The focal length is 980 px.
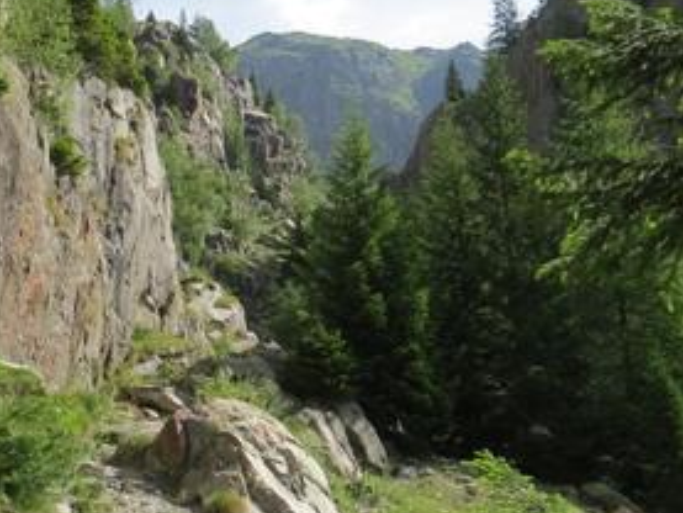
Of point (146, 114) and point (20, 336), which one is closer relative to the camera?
point (20, 336)

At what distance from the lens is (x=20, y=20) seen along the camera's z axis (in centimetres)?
2112

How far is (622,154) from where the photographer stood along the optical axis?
5826mm

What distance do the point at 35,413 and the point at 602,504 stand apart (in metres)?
15.1

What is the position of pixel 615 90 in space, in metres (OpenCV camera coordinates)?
(1.46, -0.89, 5.27)

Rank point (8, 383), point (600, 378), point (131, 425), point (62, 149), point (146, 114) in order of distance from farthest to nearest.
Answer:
point (146, 114)
point (600, 378)
point (62, 149)
point (131, 425)
point (8, 383)

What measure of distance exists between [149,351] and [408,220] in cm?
1048

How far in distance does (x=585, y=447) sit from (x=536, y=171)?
23362mm

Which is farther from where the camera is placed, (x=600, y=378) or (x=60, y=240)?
(x=600, y=378)

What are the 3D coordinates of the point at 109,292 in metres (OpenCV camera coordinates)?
(-5.75, 0.88, 23.91)

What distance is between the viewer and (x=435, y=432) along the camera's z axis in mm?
27609

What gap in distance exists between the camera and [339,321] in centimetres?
2775

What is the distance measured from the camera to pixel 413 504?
20054mm

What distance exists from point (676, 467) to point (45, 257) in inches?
598

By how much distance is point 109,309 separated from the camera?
77.0 ft

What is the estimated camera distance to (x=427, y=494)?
21930 mm

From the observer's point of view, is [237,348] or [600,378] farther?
[237,348]

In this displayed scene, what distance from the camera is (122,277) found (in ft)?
83.0

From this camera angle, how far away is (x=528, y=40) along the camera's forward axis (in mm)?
63102

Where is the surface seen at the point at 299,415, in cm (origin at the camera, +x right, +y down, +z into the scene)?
(-98, 365, 2250)

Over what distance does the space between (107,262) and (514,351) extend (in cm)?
1251

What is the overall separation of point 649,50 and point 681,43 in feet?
0.52

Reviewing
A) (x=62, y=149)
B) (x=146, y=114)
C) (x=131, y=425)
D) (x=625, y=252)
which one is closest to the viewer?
(x=625, y=252)
